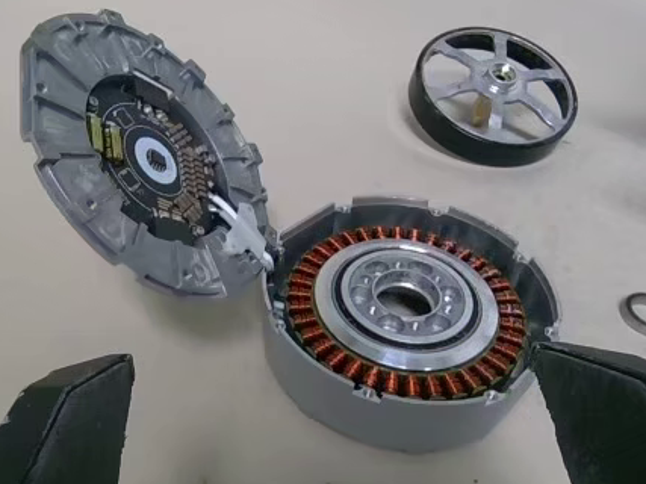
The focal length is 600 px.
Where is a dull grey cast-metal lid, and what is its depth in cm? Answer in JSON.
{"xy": [149, 165], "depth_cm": 15.6}
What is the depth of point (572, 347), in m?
0.098
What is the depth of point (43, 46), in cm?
13.4
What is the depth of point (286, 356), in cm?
16.4
